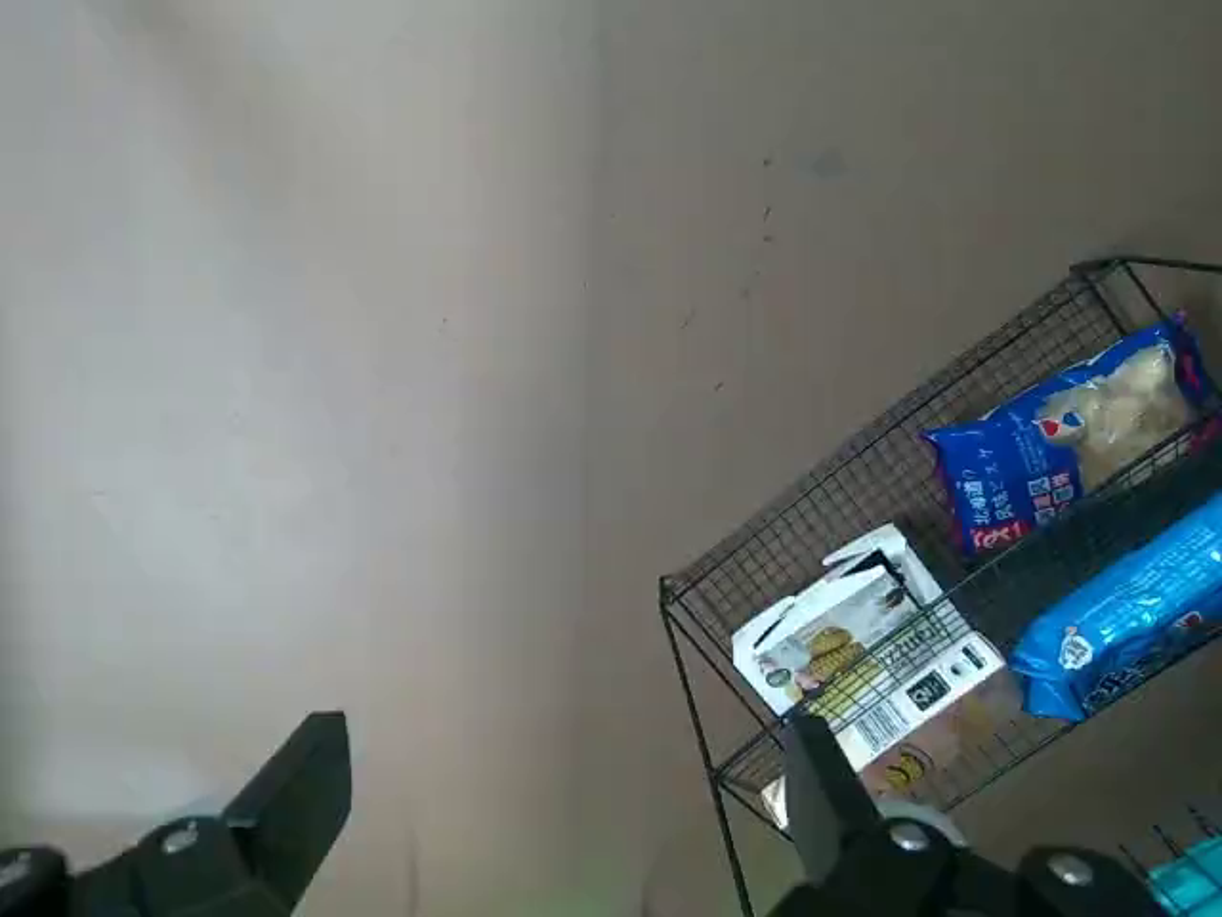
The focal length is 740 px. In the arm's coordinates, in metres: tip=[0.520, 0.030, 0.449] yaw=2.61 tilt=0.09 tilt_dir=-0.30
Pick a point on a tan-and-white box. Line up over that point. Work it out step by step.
Tan-and-white box: pixel (863, 648)
Going straight down, the gripper lands at: (651, 455)
Error right in the image ≈ 0.159 m
Error up in the image ≈ -0.137 m
Image right, in the arm's axes = (cos(yaw), sin(yaw)) = (cos(2.61), sin(2.61)) = (-0.862, 0.507)
Image up, in the arm's axes = (-sin(yaw), cos(yaw)) = (-0.507, -0.862)
Move = error right * image right + error up * image up = 0.159 * (-0.862, 0.507) + (-0.137) * (-0.507, -0.862) = (-0.068, 0.199) m
Target = tip + move = (0.520, 0.030) + (-0.068, 0.199) = (0.452, 0.229) m
Distance to move = sqrt((-0.068)^2 + 0.199^2) = 0.210 m
Already lined up (within 0.02 m)? 0.210 >= 0.02, so no
